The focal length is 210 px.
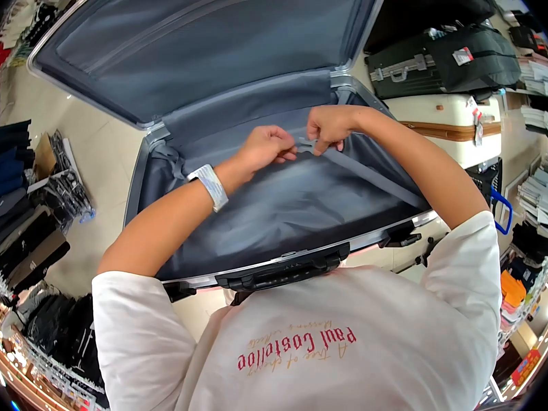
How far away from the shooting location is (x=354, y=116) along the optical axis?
0.863 ft

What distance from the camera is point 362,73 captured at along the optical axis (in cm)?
107.5

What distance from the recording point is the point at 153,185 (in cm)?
48.8

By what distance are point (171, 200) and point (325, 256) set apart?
212mm

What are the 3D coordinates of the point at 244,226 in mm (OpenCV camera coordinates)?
(-64, 46, 461)

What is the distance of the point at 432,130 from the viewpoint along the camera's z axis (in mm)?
699

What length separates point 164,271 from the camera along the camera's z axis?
42.9cm

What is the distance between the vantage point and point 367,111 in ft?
0.829

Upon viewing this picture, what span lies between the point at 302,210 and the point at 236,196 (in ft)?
0.541

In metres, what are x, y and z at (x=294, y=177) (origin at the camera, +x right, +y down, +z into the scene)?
(0.048, -0.065, 0.493)

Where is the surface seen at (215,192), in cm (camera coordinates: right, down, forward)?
(-7.7, -1.8, 27.3)

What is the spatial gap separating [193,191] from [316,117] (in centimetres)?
22.5

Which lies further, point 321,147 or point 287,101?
point 287,101

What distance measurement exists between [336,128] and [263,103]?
29.5 cm

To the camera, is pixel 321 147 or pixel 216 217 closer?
pixel 321 147

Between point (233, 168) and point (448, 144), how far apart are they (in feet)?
2.859

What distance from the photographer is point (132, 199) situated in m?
0.397

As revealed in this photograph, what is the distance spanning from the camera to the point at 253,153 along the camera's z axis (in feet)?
0.986

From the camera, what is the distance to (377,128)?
0.247m

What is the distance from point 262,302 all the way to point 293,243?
165 millimetres
